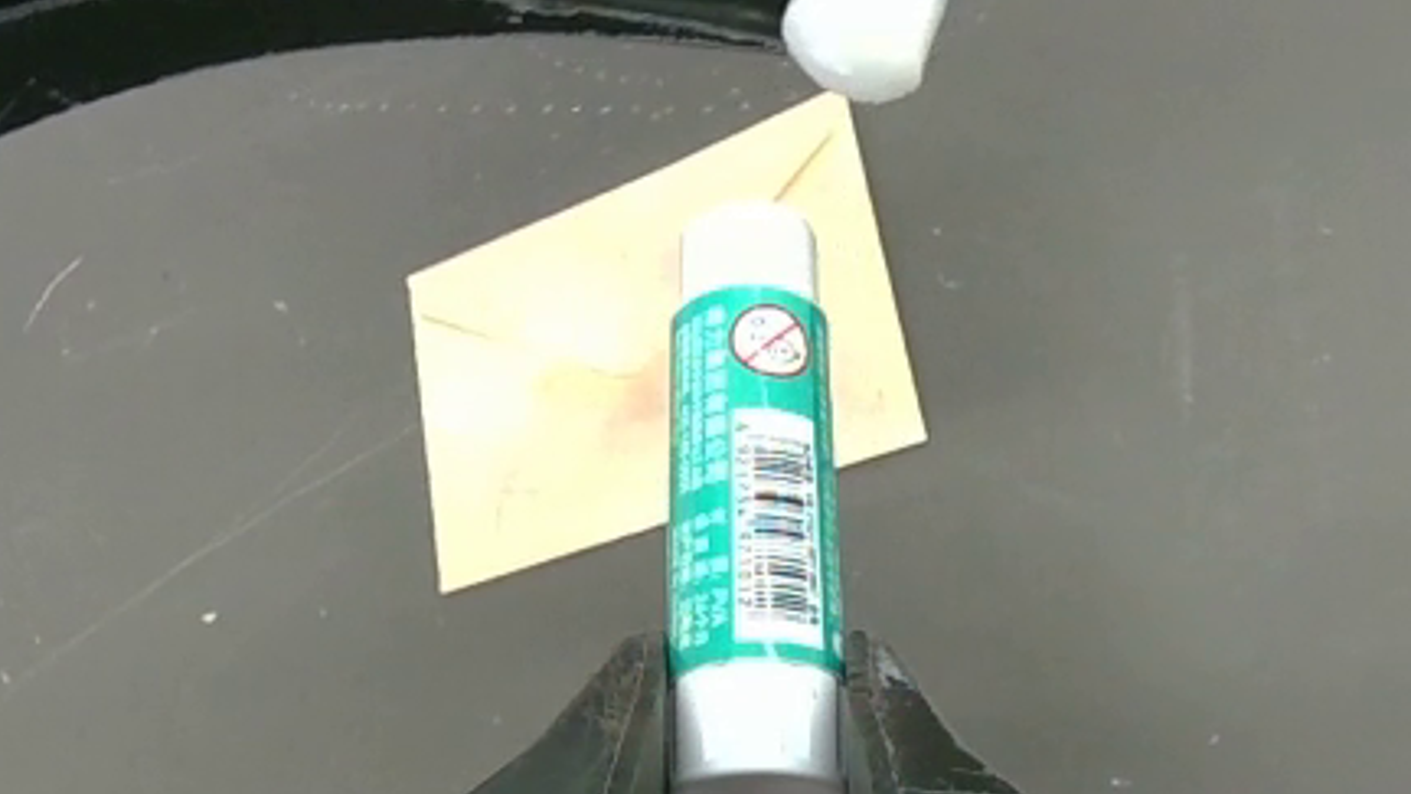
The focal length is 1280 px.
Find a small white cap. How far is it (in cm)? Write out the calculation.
Pixel: (860, 17)
Endpoints: (787, 42), (939, 20)
Size in the image = sqrt((939 - 787)^2 + (42 - 20)^2) = 154 px
True size ≈ 1.7 cm
Depth = focal length * true size / size in the image = 1280 * 1.7 / 154 = 14.1 cm
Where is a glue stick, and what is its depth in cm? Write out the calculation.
Pixel: (752, 465)
Endpoints: (671, 511), (834, 511)
Size in the image = 834 - 671 = 163 px
True size ≈ 1.8 cm
Depth = focal length * true size / size in the image = 1280 * 1.8 / 163 = 14.1 cm
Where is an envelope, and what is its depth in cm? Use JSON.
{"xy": [543, 328], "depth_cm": 40.1}
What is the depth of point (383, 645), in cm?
40.5
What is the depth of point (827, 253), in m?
0.36
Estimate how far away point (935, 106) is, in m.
0.36
